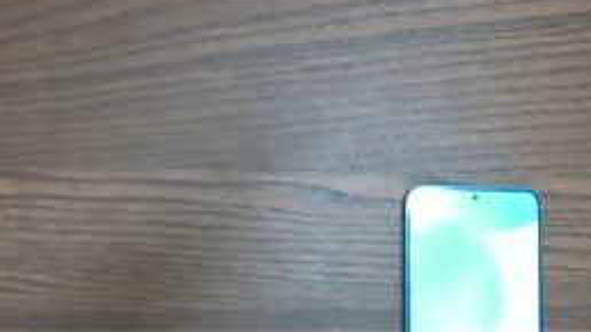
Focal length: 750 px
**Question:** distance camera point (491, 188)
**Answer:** I'd say 15.7 inches.

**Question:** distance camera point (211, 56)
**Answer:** I'd say 15.9 inches.

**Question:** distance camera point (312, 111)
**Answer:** I'd say 15.9 inches.

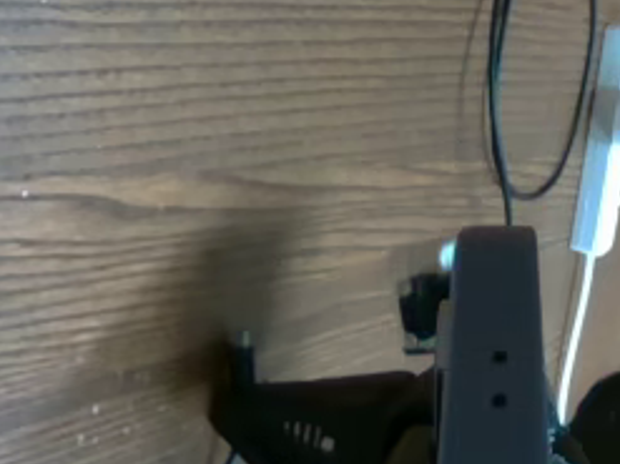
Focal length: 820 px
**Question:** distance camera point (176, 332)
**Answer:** I'd say 13.5 inches.

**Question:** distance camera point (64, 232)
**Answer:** I'd say 11.4 inches.

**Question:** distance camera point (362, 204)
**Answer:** I'd say 16.7 inches.

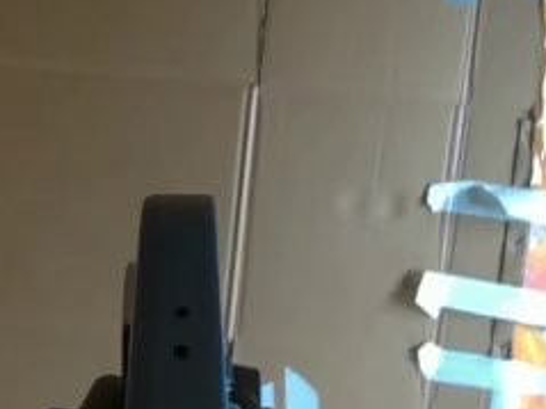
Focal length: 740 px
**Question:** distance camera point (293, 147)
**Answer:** I'd say 42.5 inches.

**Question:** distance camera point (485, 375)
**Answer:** I'd say 46.1 inches.

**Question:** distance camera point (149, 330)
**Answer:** I'd say 3.5 inches.

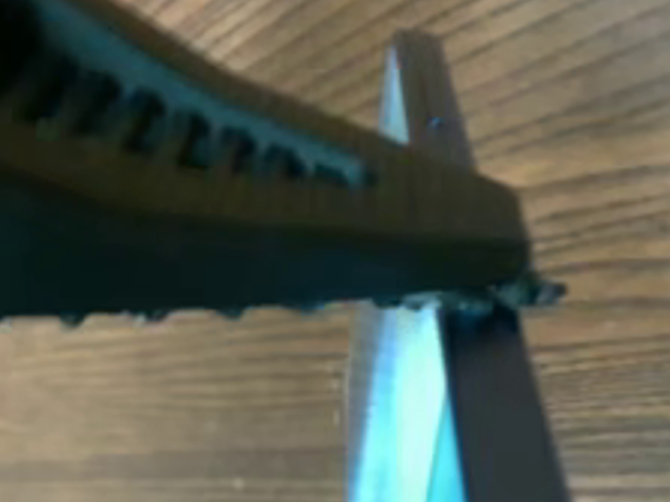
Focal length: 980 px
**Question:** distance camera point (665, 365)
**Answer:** I'd say 9.1 inches.

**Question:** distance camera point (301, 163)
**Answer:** I'd say 3.7 inches.

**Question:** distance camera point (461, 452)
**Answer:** I'd say 3.0 inches.

